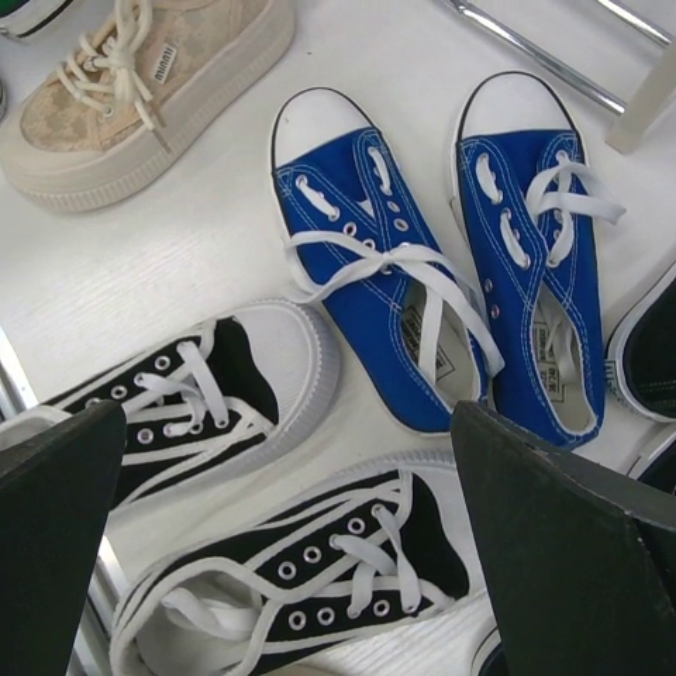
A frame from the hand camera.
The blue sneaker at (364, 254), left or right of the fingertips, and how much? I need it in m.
Roughly 0.041 m right.
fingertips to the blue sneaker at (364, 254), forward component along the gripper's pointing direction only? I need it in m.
Around 0.160 m to go.
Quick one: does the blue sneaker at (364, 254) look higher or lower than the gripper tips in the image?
The blue sneaker at (364, 254) is higher in the image.
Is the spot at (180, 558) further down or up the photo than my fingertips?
The spot at (180, 558) is further down in the photo.
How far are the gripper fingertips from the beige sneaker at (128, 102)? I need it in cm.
roughly 29.8 cm
